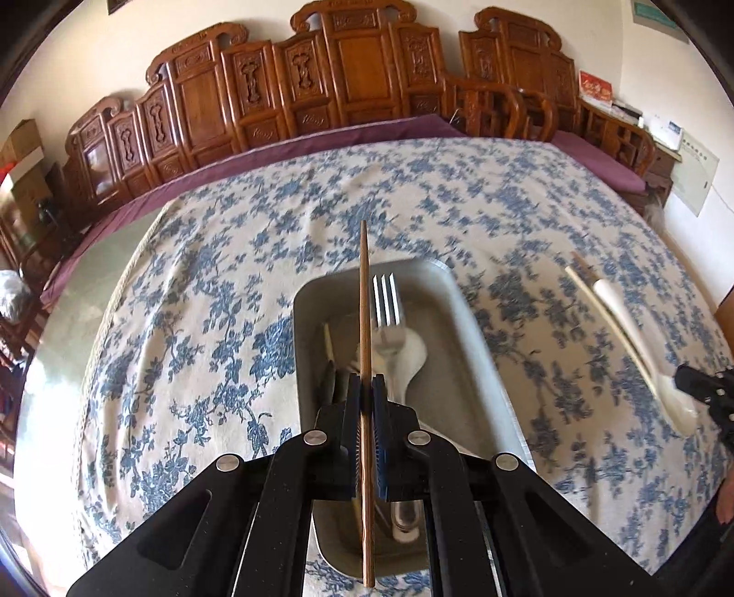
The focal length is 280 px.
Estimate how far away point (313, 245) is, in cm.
32.8
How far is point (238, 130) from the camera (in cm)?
93.4
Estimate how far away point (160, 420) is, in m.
0.21
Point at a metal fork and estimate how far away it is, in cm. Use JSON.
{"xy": [388, 334], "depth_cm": 20.6}
